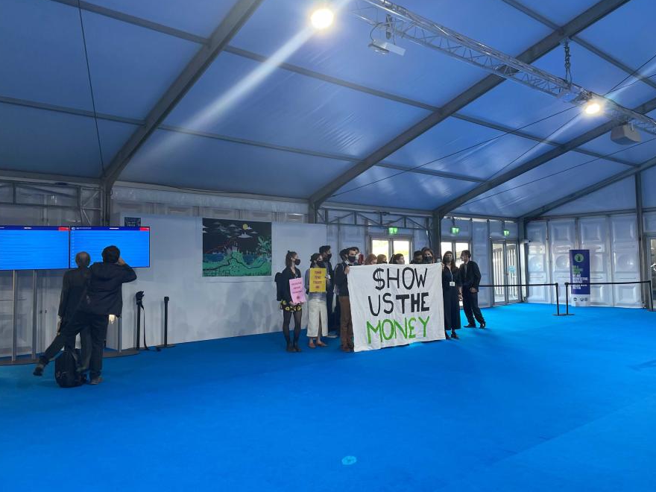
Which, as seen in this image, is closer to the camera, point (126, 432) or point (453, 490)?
point (453, 490)

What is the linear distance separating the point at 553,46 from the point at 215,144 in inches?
224

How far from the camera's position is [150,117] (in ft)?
22.7

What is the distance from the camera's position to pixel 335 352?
7273mm

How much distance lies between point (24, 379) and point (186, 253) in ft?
11.1

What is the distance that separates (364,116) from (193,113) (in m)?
2.93

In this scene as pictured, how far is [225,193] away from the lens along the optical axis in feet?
32.2

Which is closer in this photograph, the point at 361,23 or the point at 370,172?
the point at 361,23

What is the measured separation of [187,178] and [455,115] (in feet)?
17.1

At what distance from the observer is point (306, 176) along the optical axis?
32.6ft

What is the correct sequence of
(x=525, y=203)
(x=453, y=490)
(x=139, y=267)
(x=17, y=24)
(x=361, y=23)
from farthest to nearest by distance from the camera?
(x=525, y=203)
(x=139, y=267)
(x=361, y=23)
(x=17, y=24)
(x=453, y=490)

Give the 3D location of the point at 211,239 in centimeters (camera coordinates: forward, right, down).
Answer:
(887, -224, -12)

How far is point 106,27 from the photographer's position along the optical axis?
5257 millimetres

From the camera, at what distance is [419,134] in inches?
350

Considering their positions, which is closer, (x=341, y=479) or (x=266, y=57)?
(x=341, y=479)

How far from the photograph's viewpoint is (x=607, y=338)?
27.5 ft

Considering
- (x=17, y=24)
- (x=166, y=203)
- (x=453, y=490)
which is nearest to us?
(x=453, y=490)

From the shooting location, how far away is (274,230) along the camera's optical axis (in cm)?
955

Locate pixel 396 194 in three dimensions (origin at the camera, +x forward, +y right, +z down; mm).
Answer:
(11907, 1770, -1333)

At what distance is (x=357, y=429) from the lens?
382 centimetres

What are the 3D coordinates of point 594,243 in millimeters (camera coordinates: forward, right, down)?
(14949, 8577, -85)

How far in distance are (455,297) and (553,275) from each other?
879cm

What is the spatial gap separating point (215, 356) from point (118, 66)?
169 inches
